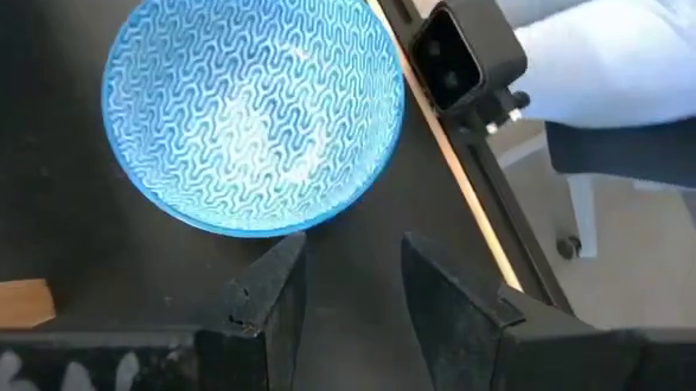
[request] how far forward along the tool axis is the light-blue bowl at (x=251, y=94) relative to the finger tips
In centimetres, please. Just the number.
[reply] 8.3
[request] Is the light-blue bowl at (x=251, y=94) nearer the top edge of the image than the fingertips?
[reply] Yes.
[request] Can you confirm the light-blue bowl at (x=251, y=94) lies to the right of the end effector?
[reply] No.
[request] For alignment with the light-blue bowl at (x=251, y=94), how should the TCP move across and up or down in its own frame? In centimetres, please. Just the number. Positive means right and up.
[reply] (-4.2, 3.3)
